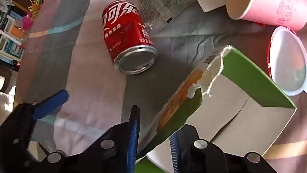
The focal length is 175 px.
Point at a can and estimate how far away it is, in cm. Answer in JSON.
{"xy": [127, 35], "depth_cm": 20.0}
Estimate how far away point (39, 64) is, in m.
0.368
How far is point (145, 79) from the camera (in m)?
0.227
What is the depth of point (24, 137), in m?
0.141
